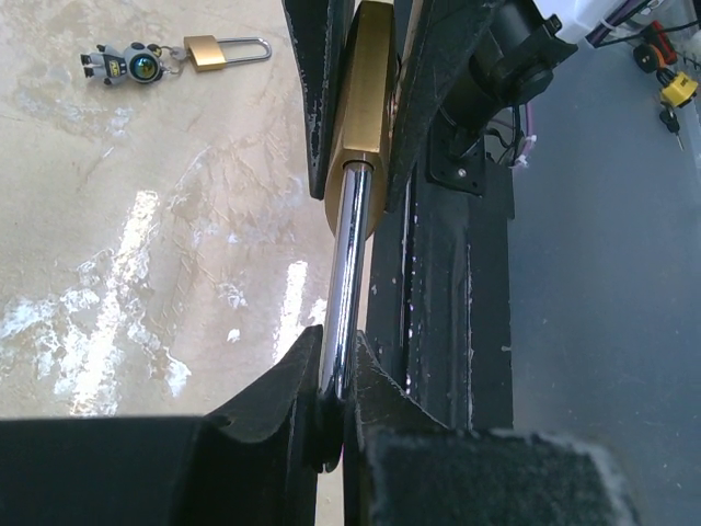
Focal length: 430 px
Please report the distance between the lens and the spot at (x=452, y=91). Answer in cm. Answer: The depth is 43.6 centimeters.
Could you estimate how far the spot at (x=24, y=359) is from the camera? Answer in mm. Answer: That's 263 millimeters.
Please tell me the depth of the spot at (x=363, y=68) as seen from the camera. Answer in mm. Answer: I'd estimate 105 millimeters.
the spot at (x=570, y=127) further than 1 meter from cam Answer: Nope.
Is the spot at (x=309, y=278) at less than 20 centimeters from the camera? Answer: Nope.
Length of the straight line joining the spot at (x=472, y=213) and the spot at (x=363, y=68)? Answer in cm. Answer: About 36.2 centimeters, straight-line.
